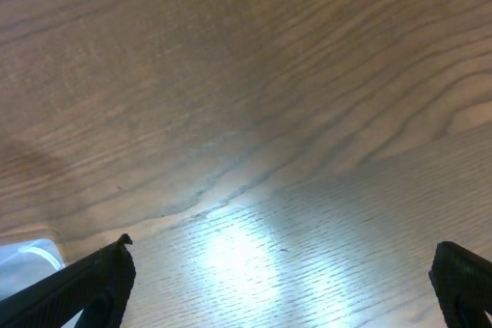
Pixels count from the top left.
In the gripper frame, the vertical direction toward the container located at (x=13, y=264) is down.
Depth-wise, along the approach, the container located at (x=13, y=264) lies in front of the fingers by 15.4 cm.
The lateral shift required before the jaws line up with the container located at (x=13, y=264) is 25.9 cm to the left.
